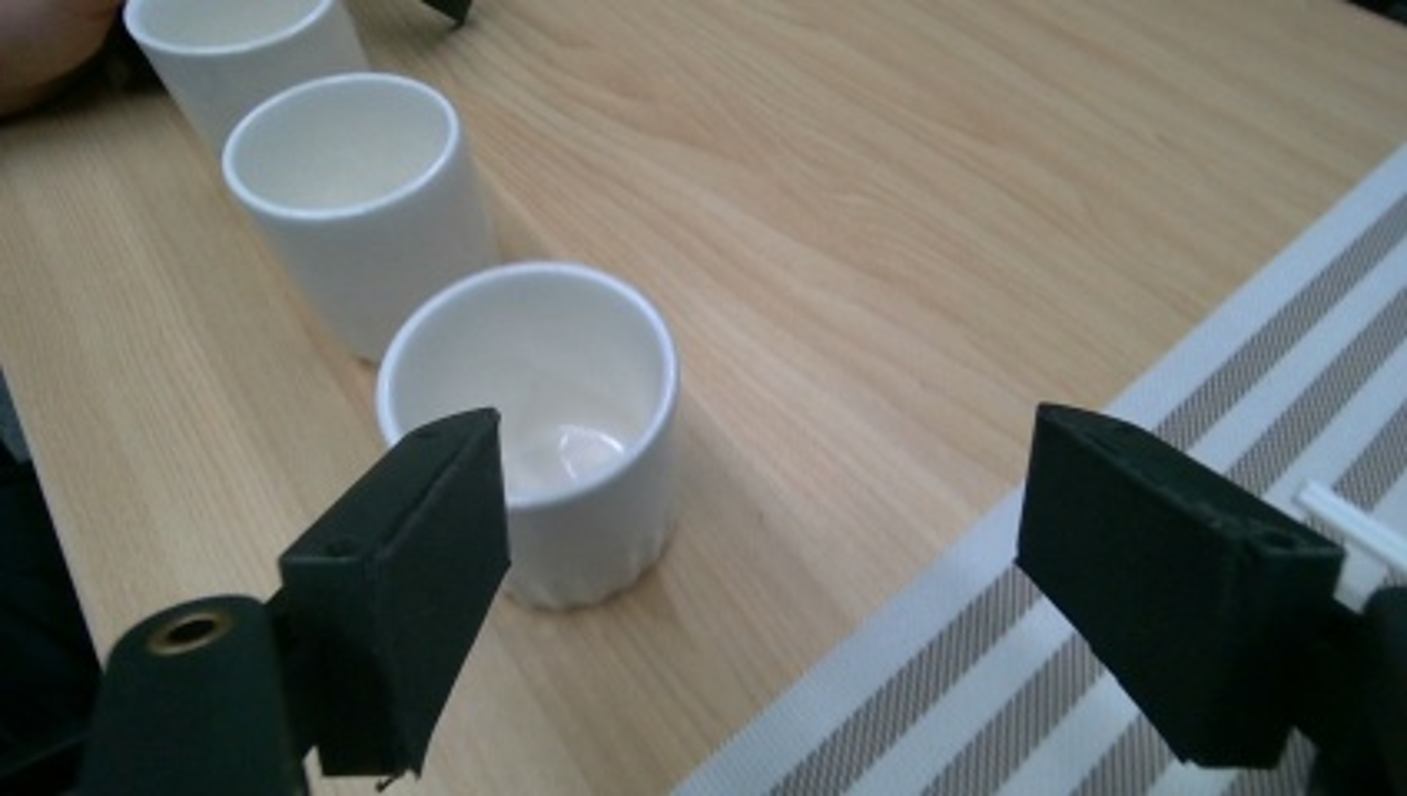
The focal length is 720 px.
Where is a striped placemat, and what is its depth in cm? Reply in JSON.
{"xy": [963, 704], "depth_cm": 18.2}
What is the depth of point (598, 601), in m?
0.192
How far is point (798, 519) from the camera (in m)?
0.209
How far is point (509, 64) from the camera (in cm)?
33.2
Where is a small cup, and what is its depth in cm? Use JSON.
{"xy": [350, 157], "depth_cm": 21.9}
